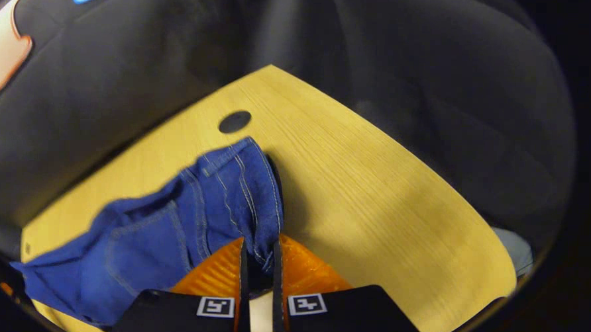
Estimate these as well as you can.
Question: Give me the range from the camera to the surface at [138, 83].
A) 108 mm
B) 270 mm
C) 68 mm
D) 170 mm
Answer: B

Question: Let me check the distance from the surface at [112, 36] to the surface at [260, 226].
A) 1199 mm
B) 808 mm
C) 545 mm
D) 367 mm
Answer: D

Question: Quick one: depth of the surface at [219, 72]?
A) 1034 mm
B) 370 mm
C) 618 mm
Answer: B

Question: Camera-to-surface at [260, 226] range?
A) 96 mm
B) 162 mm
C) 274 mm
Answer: B

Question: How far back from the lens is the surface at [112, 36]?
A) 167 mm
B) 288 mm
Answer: A

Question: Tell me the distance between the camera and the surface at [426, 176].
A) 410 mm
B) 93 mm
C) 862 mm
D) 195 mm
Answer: D

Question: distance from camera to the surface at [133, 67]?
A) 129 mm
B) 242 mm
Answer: B

